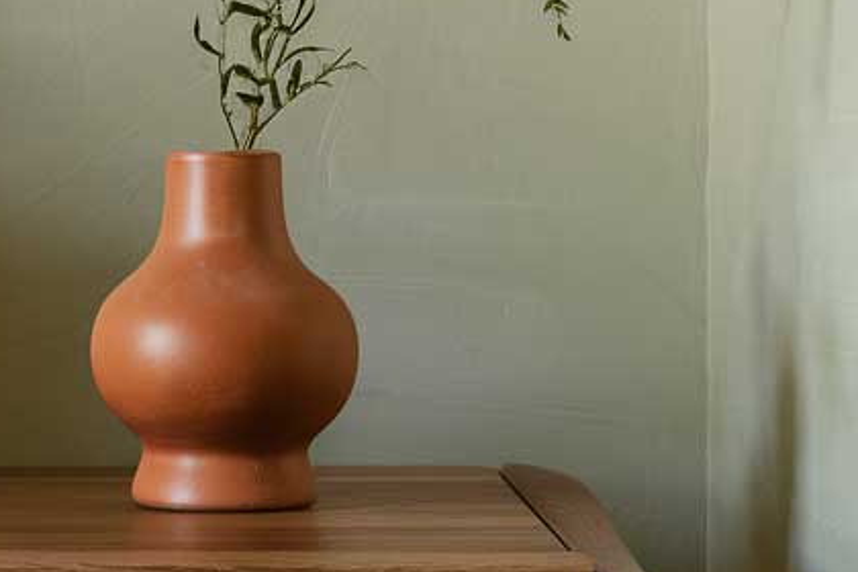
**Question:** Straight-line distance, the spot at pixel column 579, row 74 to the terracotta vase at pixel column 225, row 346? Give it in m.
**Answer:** 0.47 meters

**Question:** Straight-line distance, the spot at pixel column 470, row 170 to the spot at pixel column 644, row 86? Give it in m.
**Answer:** 0.13 meters

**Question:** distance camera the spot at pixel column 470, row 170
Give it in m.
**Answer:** 2.38 meters

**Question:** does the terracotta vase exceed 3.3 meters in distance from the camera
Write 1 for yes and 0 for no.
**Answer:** 0

